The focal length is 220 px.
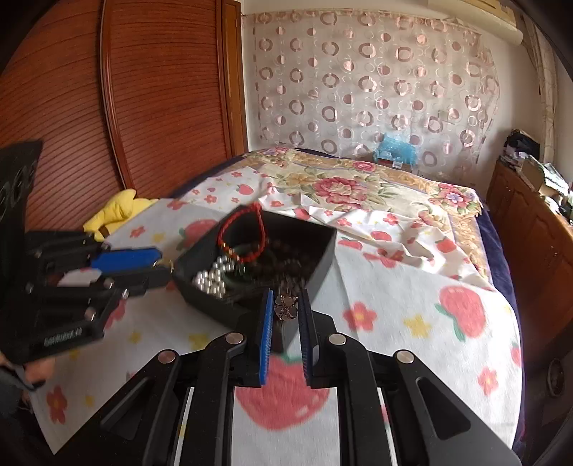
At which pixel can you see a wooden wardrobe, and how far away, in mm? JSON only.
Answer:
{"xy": [143, 90], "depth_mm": 617}

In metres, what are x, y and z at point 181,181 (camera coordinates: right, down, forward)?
(-0.536, -0.310, 1.013)

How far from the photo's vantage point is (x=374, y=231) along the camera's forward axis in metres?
0.743

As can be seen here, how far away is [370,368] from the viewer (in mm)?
62

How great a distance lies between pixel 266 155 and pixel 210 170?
36.7cm

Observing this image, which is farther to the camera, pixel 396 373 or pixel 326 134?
pixel 326 134

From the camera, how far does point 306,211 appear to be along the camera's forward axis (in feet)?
2.769

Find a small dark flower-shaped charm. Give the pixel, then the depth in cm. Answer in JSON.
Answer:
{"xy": [285, 307], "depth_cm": 12.0}

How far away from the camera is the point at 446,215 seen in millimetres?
835

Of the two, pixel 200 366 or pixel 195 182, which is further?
pixel 195 182

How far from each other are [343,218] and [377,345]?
65.1cm

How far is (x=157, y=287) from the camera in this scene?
0.445 feet

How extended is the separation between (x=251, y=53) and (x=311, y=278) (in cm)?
236.0

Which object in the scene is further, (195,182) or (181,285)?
(195,182)

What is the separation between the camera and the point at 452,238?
0.711 metres

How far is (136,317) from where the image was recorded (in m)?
0.206

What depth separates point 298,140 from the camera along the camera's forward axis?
2.002 meters

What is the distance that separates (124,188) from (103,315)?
36.70 inches

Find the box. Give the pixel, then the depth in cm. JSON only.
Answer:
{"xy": [322, 265], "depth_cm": 20.6}

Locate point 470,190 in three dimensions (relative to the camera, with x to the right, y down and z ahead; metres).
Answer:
(1.051, -0.292, 0.905)
